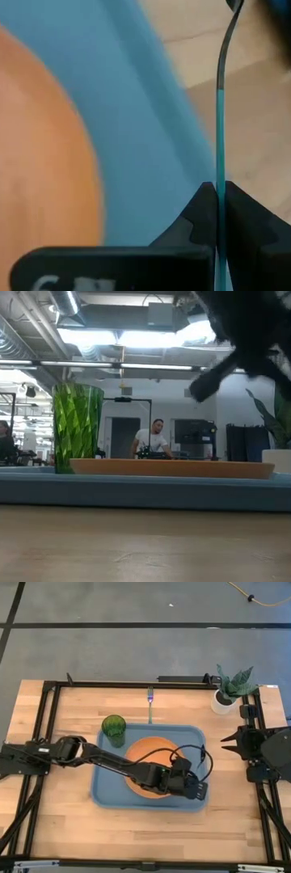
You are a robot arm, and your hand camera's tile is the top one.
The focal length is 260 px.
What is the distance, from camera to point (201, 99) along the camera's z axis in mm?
240

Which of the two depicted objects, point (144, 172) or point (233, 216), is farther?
point (144, 172)

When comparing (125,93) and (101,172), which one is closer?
(101,172)

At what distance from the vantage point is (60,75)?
19.4 cm

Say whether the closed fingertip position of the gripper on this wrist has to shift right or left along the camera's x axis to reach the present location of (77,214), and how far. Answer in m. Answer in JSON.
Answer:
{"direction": "left", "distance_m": 0.065}

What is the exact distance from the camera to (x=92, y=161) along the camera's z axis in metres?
0.155

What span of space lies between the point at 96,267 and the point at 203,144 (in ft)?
0.578

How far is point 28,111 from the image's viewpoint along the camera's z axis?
162 mm

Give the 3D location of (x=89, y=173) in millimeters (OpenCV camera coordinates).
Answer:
(-31, 16, 154)

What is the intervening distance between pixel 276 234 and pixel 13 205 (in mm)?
141

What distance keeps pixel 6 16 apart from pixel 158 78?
0.108 metres

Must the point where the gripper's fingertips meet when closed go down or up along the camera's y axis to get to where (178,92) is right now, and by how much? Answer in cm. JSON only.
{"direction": "up", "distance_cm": 6.3}

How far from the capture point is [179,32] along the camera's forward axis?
248 mm

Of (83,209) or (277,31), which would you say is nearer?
(83,209)

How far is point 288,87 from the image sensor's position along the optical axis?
0.296 metres

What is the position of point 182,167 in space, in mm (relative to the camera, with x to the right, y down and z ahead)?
(30, 18, 212)

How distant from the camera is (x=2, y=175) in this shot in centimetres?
15.8

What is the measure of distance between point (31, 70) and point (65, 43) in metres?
0.051

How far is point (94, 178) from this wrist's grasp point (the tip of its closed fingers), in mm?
73

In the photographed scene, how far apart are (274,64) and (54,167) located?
27.0cm

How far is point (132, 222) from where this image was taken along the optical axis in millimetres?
189

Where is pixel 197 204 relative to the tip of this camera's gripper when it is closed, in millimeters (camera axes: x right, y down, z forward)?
(-12, -2, -28)

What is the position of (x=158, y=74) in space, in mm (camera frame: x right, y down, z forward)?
(11, -56, 211)

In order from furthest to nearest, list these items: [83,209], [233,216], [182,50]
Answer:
[182,50] → [83,209] → [233,216]

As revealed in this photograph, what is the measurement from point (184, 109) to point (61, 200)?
0.112m

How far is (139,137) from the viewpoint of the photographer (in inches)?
8.09

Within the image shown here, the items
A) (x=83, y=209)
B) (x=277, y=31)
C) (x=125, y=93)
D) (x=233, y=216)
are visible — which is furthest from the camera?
(x=277, y=31)
